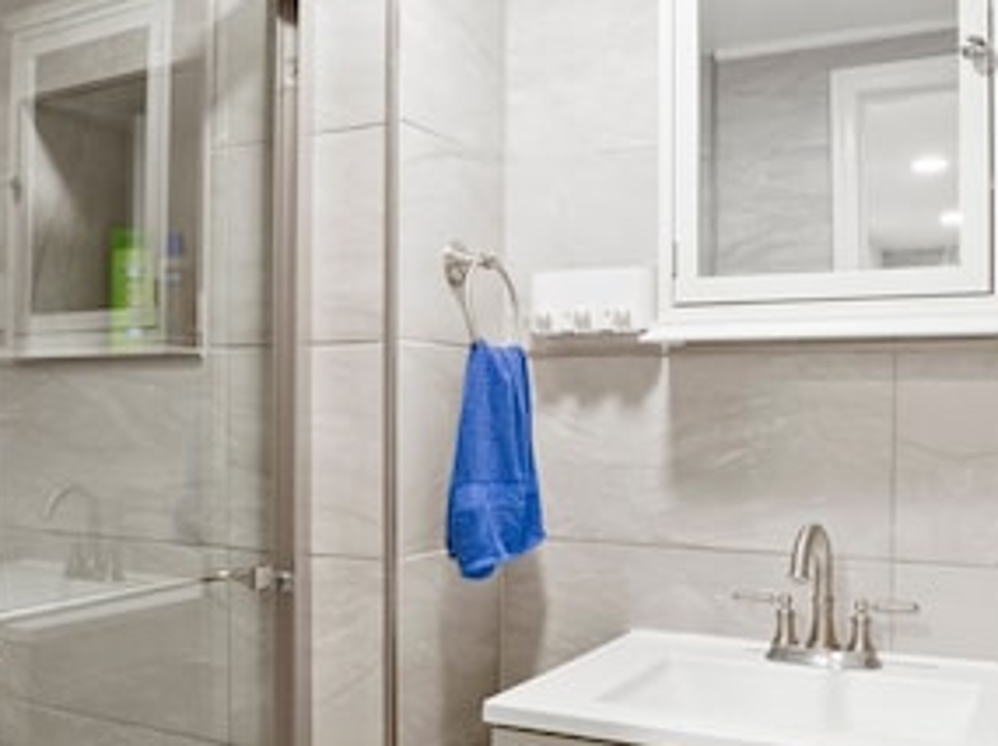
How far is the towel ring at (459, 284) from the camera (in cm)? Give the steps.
Opposite edges: (448, 245), (524, 343)
Real size ≈ 20.5 cm
Size in the image = sqrt((524 - 448)^2 + (343 - 245)^2) = 124 px
Focal length ≈ 1110 px
Distance from the camera = focal length * real size / size in the image = 1110 * 20.5 / 124 = 183.5 cm
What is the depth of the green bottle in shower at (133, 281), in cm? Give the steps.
Opposite edges: (126, 225), (133, 338)
Real size ≈ 14.3 cm
Size in the image = sqrt((133 - 126)^2 + (338 - 225)^2) = 113 px
Distance from the camera = focal length * real size / size in the image = 1110 * 14.3 / 113 = 140.5 cm
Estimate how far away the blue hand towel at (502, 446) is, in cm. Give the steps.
Opposite edges: (484, 340), (482, 579)
Real size ≈ 36.5 cm
Size in the image = sqrt((484 - 482)^2 + (579 - 340)^2) = 239 px
Distance from the camera = focal length * real size / size in the image = 1110 * 36.5 / 239 = 169.5 cm
